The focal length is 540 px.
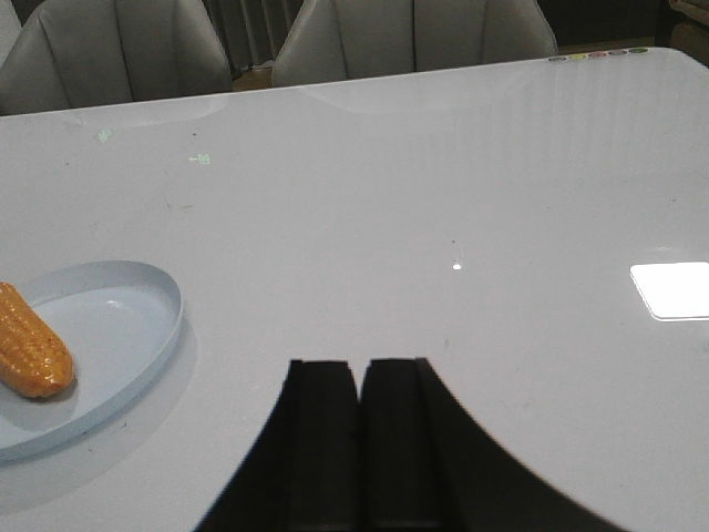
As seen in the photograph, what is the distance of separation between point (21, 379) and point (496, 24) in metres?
0.848

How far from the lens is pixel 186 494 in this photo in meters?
0.282

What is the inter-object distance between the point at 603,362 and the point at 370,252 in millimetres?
192

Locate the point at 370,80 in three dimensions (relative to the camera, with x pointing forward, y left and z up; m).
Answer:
(0.837, -0.030, 0.265)

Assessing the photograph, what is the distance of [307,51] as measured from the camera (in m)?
0.966

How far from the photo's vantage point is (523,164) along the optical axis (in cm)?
53.7

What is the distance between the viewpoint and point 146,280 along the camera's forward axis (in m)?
0.443

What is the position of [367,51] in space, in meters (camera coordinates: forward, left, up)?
(1.001, -0.030, 0.369)

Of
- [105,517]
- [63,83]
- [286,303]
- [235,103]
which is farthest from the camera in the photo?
[63,83]

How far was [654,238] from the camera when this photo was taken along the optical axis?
41.0 cm

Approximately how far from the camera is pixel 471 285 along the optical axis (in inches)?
15.42

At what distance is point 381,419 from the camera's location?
9.2 centimetres

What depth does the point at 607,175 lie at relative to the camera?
497mm

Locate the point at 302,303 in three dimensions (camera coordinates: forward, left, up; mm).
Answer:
(401, 35, -37)

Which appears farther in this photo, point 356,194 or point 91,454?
point 356,194

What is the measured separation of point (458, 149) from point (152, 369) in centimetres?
38.9

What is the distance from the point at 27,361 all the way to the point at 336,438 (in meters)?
0.330

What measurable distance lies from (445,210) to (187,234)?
0.239 metres

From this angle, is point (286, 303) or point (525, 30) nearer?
point (286, 303)

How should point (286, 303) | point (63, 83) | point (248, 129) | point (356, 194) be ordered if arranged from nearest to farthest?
point (286, 303)
point (356, 194)
point (248, 129)
point (63, 83)

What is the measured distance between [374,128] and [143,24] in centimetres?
72.4

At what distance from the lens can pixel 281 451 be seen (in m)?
0.083

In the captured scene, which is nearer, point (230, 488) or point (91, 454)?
point (230, 488)
